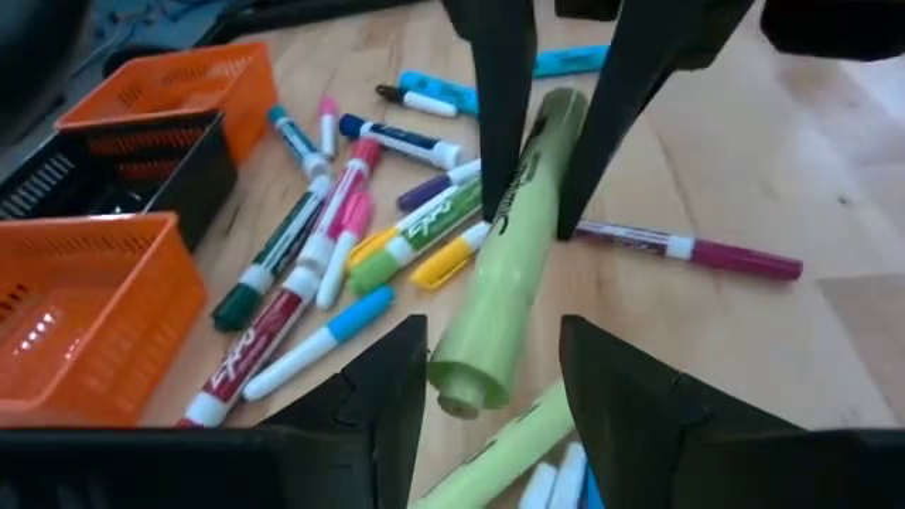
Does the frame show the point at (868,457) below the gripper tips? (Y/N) Y.
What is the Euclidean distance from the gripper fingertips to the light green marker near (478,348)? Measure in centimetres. Something like 2.0cm.
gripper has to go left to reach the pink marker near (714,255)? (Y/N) N.
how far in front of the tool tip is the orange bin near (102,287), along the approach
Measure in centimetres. 17.8cm ahead.
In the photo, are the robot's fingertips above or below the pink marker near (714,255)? In the photo, the robot's fingertips are below the pink marker near (714,255).
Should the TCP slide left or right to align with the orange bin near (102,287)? My answer: left.
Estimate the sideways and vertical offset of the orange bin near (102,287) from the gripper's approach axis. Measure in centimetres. Shift 24.4cm left and 6.5cm down.
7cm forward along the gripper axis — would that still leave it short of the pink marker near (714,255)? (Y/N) Y.
